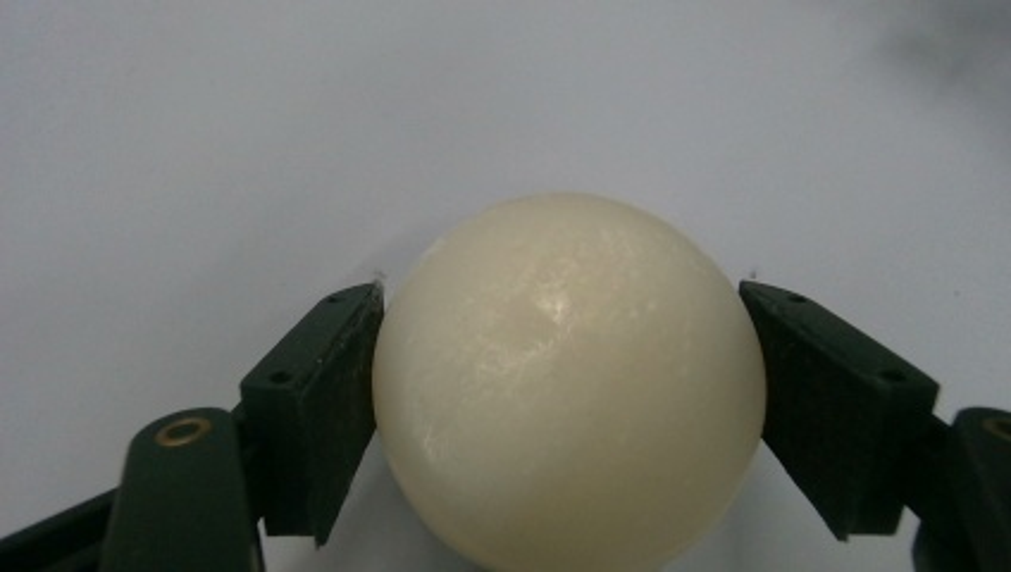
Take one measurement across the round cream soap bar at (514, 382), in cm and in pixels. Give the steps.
Physical span ≈ 6.0 cm
Edge pixels: (375, 382), (764, 382)
Span in pixels = 764 − 375 = 389 px
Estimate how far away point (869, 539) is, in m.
0.10
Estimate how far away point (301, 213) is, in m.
0.13
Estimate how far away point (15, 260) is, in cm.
12.2
